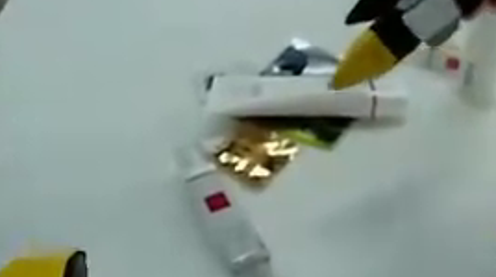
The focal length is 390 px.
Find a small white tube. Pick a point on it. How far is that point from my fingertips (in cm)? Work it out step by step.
Where the fingertips would meet: pixel (275, 238), depth: about 12.4 cm
Small white tube: pixel (235, 95), depth: about 36.5 cm
Forward = object depth - fingertip depth = 36.5 - 12.4 = 24.1 cm
Right of the fingertips: about -4.1 cm
Down from the fingertips: about -4.3 cm
Straight-line distance = sqrt(forward^2 + right^2 + down^2) = sqrt(24.1^2 + (-4.1)^2 + (-4.3)^2) = 24.8 cm
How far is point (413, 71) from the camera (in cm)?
44.5
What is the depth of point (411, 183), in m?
0.300
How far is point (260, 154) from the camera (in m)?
0.330
